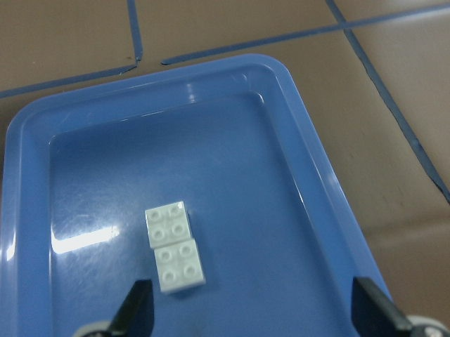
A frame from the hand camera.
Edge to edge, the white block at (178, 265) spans 33 mm.
